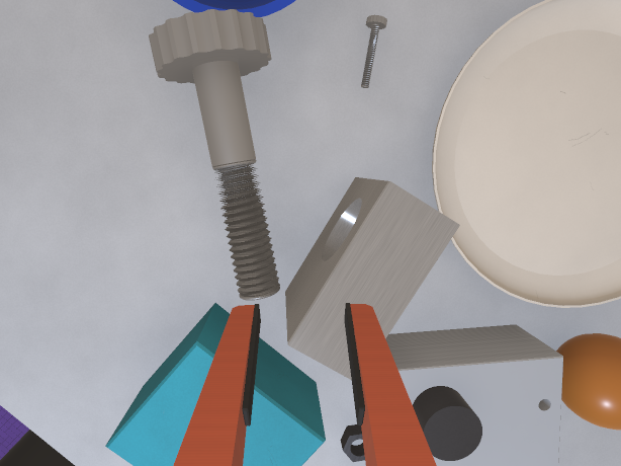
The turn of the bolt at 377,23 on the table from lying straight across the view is 80°.
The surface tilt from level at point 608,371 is 50°.
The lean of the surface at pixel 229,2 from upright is 41°.
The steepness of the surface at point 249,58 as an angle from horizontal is 90°.
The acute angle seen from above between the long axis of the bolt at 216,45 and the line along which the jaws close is 81°.
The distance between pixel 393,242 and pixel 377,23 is 4 in.
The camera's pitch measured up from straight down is 11°.
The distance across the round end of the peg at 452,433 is 1 in.
